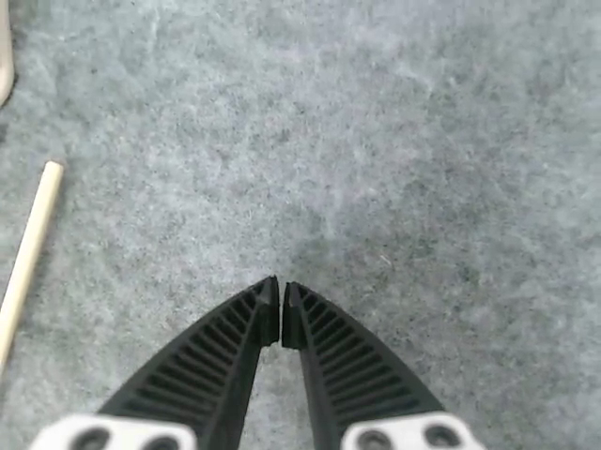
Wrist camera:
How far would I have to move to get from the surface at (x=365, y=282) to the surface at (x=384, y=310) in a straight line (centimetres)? 1.1 cm
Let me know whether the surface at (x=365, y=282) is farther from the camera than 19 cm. No
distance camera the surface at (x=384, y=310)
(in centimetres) 14.1 cm
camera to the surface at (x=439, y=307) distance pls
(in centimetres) 14.0 cm
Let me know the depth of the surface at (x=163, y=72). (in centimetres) 16.3 cm
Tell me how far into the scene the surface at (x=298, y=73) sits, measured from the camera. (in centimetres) 15.8 cm
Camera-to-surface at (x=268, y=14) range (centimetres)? 16.3 cm
